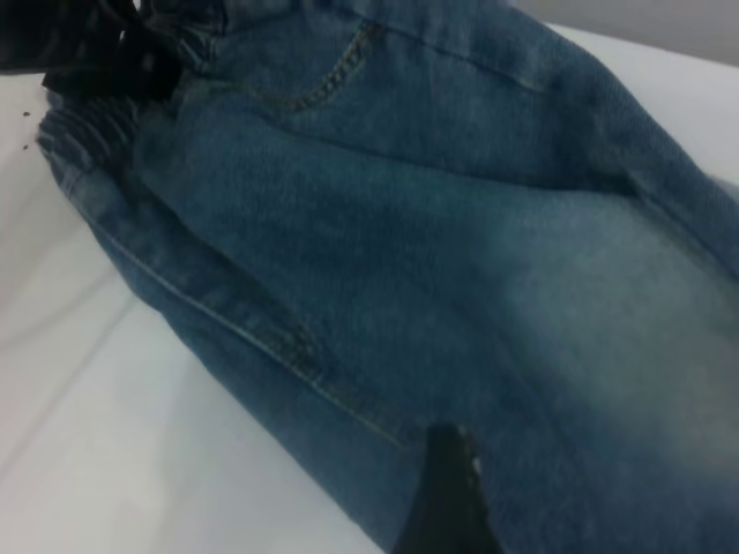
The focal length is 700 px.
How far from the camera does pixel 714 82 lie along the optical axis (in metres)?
0.321

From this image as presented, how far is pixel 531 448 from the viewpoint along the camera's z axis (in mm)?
243

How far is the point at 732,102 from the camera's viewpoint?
313mm

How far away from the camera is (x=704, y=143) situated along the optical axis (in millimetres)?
307

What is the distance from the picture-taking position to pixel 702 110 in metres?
0.314

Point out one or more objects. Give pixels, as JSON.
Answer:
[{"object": "faded leg", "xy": [554, 301]}, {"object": "waistband", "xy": [81, 162]}]

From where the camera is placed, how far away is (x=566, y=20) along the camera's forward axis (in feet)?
1.290

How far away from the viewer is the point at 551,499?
9.27 inches

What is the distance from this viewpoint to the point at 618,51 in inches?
13.49
